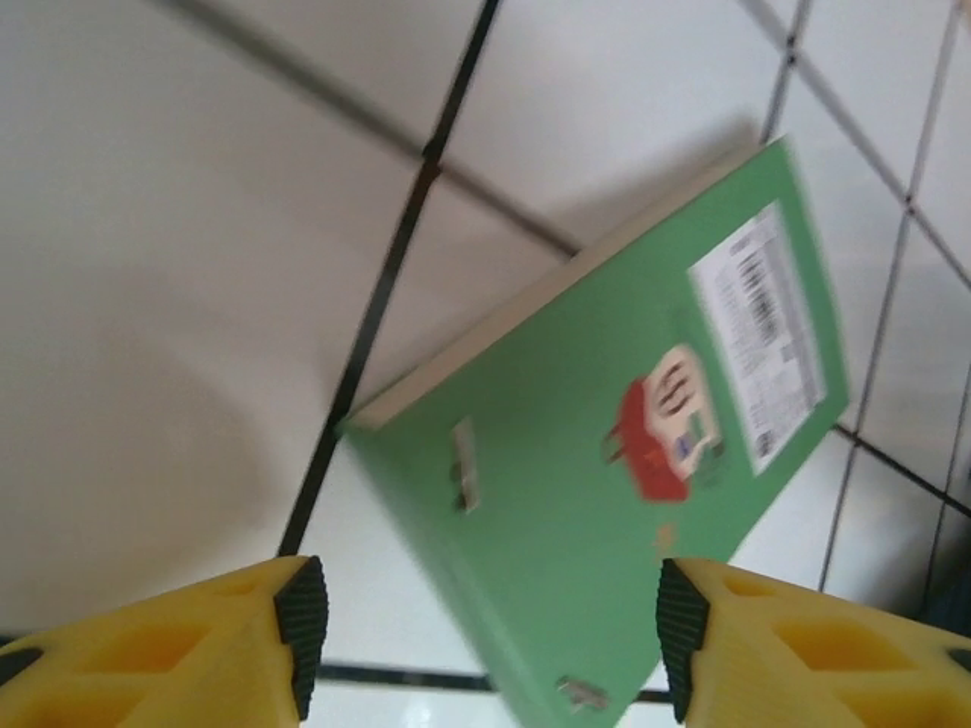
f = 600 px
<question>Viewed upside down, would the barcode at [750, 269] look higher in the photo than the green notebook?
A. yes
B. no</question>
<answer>B</answer>
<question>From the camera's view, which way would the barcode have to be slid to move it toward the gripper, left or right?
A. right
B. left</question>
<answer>B</answer>
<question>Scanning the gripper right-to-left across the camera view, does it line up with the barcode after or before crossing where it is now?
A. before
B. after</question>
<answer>A</answer>
